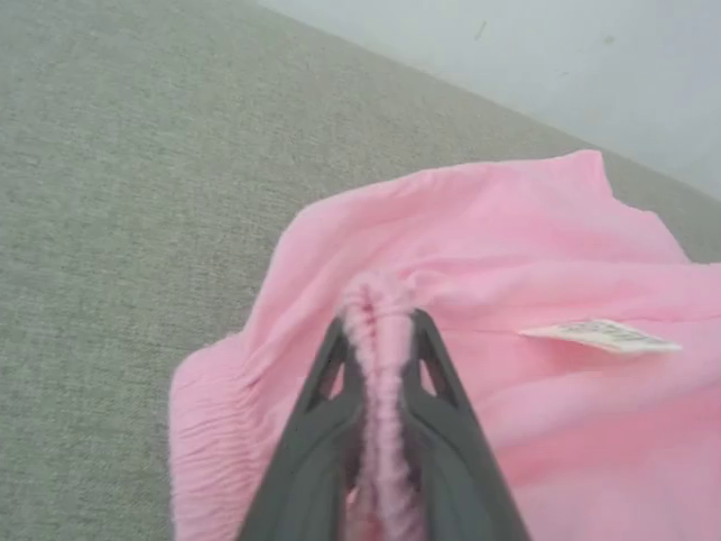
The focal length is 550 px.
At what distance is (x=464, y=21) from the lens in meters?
0.51

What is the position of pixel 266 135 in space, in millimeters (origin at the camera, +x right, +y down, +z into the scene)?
(-43, -62, 256)

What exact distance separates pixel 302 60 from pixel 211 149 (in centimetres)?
11.4

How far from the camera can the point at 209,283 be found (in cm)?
19.5

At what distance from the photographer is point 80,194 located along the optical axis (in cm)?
19.7

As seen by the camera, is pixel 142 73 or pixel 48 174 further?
pixel 142 73

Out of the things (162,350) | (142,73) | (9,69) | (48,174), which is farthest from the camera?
(142,73)

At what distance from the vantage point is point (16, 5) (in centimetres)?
24.9

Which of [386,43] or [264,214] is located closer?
[264,214]

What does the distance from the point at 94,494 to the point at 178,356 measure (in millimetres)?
43

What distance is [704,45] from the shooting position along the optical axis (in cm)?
53.1

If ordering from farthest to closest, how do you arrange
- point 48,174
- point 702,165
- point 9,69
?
point 702,165
point 9,69
point 48,174

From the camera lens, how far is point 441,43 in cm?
53.2

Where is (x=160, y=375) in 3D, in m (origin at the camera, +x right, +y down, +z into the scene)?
(-0.059, 0.031, 0.172)

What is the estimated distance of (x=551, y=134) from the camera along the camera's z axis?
1.357ft

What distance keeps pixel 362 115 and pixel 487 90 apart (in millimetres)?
319

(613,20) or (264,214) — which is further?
(613,20)

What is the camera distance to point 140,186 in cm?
20.9

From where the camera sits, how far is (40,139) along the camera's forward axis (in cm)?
20.6

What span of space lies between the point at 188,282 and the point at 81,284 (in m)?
0.03

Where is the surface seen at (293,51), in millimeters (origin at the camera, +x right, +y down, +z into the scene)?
(-39, -129, 323)

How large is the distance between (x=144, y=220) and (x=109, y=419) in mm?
72

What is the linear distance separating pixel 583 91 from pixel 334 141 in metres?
0.42
